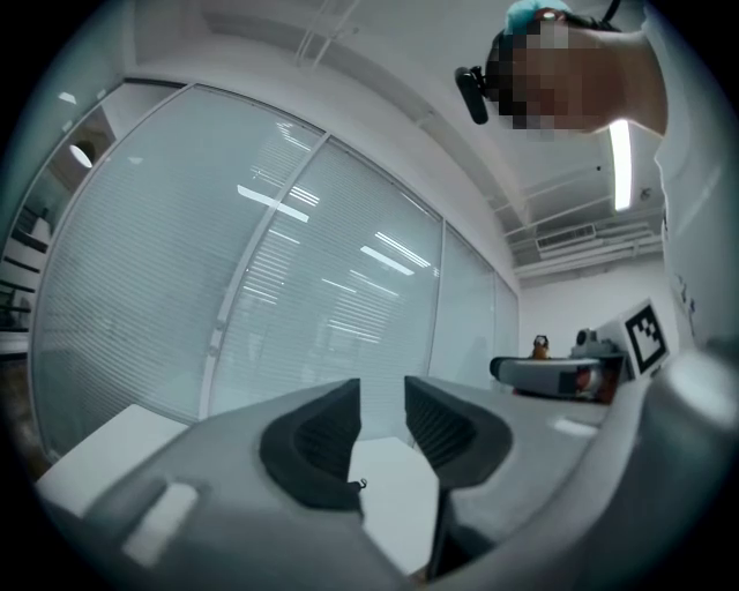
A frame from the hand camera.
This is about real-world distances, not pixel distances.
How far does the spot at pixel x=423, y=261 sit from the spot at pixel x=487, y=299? 115.1 cm
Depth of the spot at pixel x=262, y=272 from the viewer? 68.0 cm
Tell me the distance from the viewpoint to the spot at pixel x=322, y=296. 82.2 cm
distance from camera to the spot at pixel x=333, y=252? 88.3 cm
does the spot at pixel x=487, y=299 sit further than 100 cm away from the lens Yes
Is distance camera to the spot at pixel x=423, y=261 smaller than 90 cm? No
